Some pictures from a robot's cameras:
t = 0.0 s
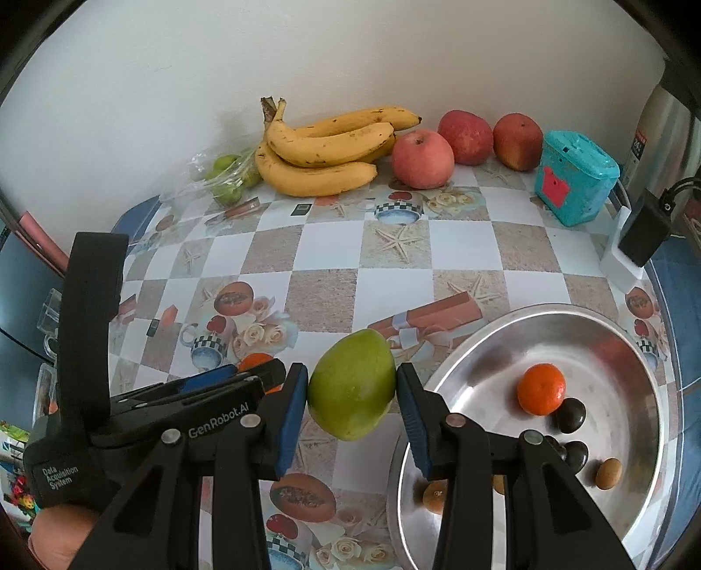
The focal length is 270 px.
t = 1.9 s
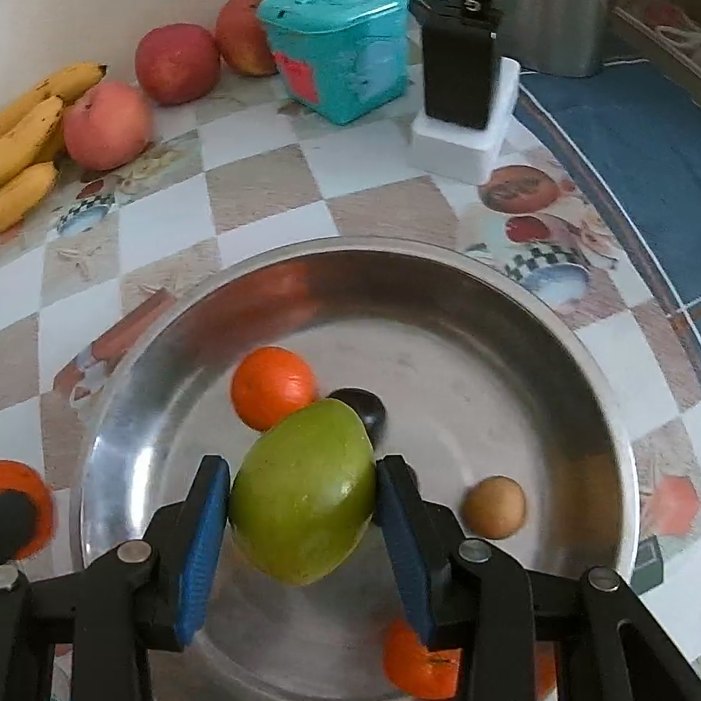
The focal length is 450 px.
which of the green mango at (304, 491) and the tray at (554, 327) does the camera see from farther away I think the tray.
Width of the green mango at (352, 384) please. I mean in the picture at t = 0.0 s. Something like 3.8 centimetres.
